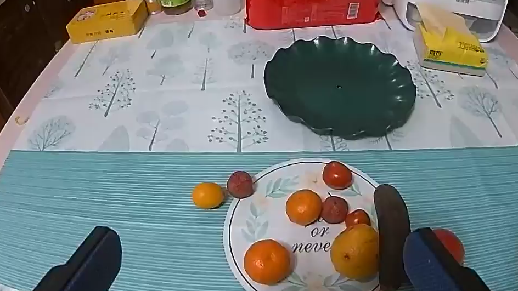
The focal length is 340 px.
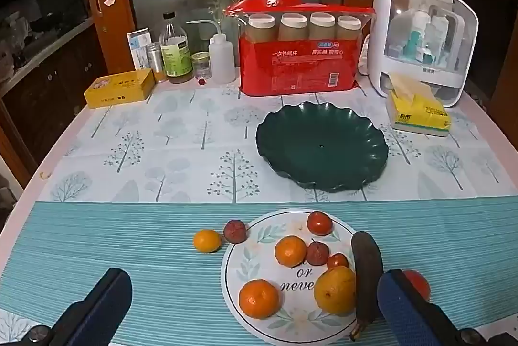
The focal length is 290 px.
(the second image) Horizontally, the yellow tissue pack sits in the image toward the right.
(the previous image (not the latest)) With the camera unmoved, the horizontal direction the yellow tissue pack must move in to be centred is left.
